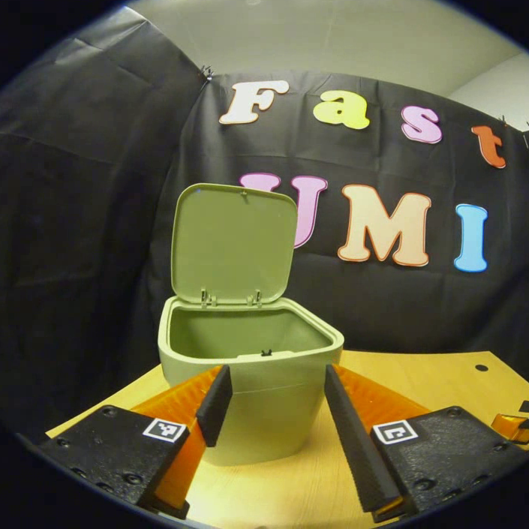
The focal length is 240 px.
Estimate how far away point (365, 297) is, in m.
0.741
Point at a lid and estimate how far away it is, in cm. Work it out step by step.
Pixel: (235, 222)
Edges: (172, 239), (292, 254)
Apparent span = √((292 - 172)² + (254 - 239)²) = 121 px
Real span ≈ 17.4 cm
Depth = focal length × real span / apparent span = 240 × 17.4 / 121 = 34.5 cm
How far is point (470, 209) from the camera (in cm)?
63.1
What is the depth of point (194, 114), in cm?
78.0
